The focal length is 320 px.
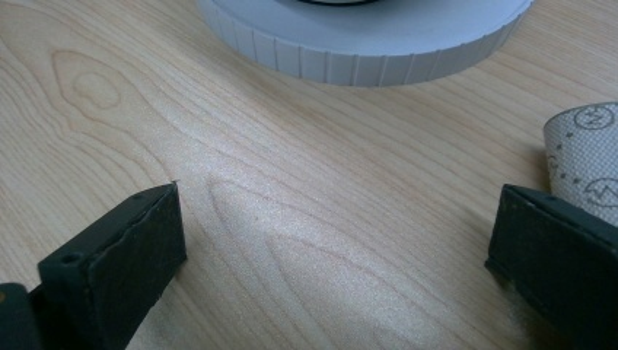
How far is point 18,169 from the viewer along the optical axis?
10.8cm

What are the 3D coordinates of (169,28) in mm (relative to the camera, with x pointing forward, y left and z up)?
(140, 61, 66)

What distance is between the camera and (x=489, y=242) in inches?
3.77

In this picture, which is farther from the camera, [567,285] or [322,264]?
[322,264]

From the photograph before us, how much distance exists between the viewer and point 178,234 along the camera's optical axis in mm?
82

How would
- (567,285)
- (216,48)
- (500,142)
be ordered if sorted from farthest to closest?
(216,48) → (500,142) → (567,285)

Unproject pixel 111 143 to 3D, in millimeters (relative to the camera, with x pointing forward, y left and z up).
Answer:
(113, 70, 12)

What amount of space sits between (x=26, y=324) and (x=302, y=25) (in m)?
0.115

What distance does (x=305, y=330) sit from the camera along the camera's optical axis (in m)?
0.085

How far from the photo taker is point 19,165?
0.357 feet

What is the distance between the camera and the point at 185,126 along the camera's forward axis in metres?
0.116

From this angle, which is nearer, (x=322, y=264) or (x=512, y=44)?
(x=322, y=264)

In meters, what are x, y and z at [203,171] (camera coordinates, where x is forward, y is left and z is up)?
(0.107, 0.035, 0.002)

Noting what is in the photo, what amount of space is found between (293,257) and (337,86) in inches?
2.68

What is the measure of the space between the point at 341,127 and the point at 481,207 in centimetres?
5.3

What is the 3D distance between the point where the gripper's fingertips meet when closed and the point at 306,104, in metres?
0.037

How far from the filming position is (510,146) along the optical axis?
0.111 m

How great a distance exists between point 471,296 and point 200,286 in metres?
0.077

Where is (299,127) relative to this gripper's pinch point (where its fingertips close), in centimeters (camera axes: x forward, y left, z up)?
(0.3, 1.2, 2.6)

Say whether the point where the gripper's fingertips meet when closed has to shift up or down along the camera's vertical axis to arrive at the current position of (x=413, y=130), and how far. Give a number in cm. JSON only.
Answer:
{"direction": "up", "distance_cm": 2.5}

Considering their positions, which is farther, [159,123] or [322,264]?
[159,123]

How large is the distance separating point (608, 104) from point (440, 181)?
0.046 meters

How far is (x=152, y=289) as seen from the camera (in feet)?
0.233

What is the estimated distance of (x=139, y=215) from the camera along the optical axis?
68 millimetres

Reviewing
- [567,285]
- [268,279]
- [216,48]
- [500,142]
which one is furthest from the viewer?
[216,48]

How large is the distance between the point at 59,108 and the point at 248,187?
0.082 m

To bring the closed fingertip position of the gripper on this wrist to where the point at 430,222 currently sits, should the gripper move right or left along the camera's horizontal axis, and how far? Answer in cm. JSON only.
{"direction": "right", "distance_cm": 2.9}
